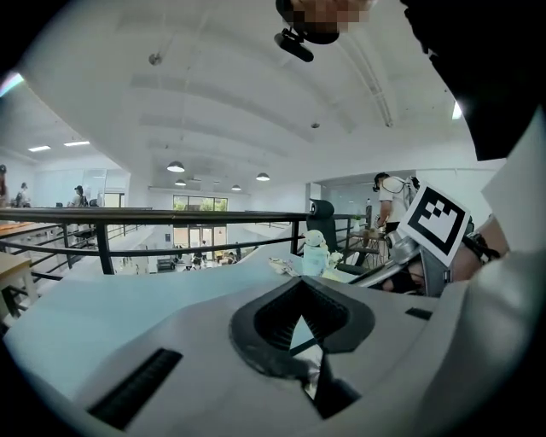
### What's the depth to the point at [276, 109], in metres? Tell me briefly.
2.81 m or so.

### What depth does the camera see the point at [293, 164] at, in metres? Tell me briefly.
It's roughly 5.10 m from the lens.

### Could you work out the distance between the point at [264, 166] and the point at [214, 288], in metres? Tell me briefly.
Around 6.35 m.

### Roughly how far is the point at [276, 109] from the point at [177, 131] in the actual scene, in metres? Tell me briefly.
roughly 3.06 m

